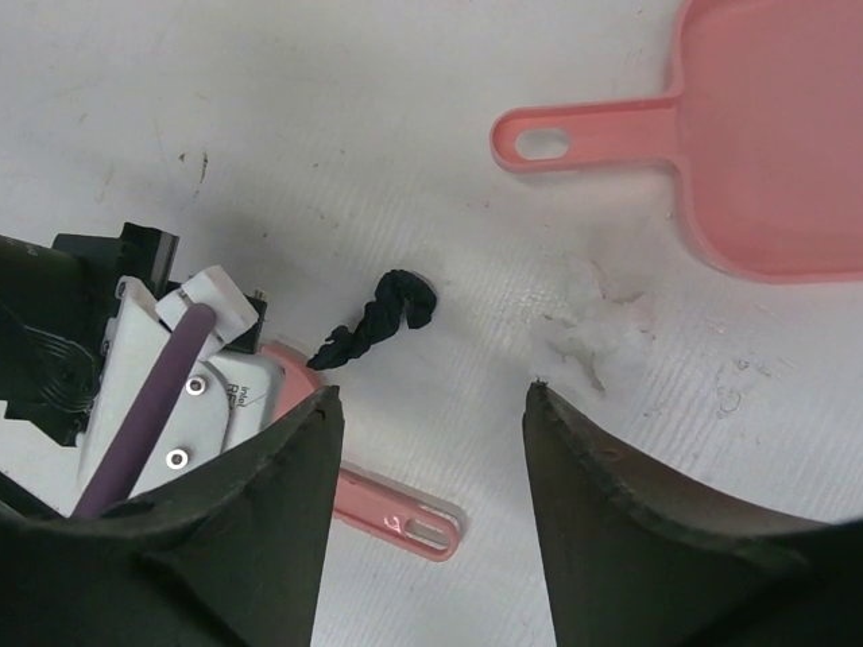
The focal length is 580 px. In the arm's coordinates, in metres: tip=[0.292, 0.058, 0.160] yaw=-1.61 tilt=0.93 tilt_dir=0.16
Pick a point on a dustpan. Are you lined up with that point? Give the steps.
Dustpan: at (812, 120)
Spot straight below the gripper: (508, 370)
Error right in the picture ~ 0.136 m
Error up in the picture ~ 0.112 m
Picture right, in the arm's axes = (cos(yaw), sin(yaw)) = (cos(-1.61), sin(-1.61)) = (-0.039, -0.999)
Picture up, in the arm's axes = (-sin(yaw), cos(yaw)) = (0.999, -0.039)
Move = error right * picture right + error up * picture up = 0.136 * (-0.039, -0.999) + 0.112 * (0.999, -0.039) = (0.107, -0.140) m
Goal = tip + move = (0.292, 0.058) + (0.107, -0.140) = (0.399, -0.082) m
Length of the move = sqrt(0.107**2 + (-0.140)**2) = 0.176 m
Lined up (within 0.02 m)? 0.176 >= 0.02, so no
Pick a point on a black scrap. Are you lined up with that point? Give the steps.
Black scrap: at (402, 297)
Spot straight below the gripper: (508, 370)
Error right in the picture ~ -0.051 m
Error up in the picture ~ 0.036 m
Picture right, in the arm's axes = (cos(yaw), sin(yaw)) = (cos(-1.61), sin(-1.61)) = (-0.039, -0.999)
Picture up, in the arm's axes = (-sin(yaw), cos(yaw)) = (0.999, -0.039)
Move = error right * picture right + error up * picture up = -0.051 * (-0.039, -0.999) + 0.036 * (0.999, -0.039) = (0.038, 0.050) m
Goal = tip + move = (0.292, 0.058) + (0.038, 0.050) = (0.330, 0.108) m
Length of the move = sqrt(0.038**2 + 0.050**2) = 0.063 m
Lined up (within 0.02 m)? 0.063 >= 0.02, so no
